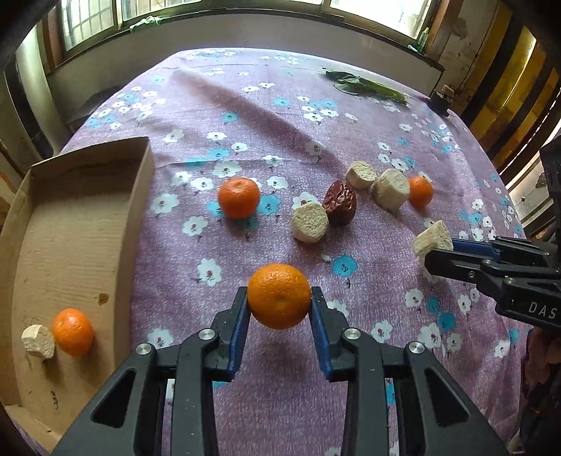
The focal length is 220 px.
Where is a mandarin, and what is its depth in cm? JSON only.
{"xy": [279, 293], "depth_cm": 10.2}
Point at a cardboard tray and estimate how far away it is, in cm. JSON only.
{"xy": [98, 195], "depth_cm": 16.0}
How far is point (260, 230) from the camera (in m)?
0.173
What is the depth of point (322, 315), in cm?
9.2
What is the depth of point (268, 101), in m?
0.270
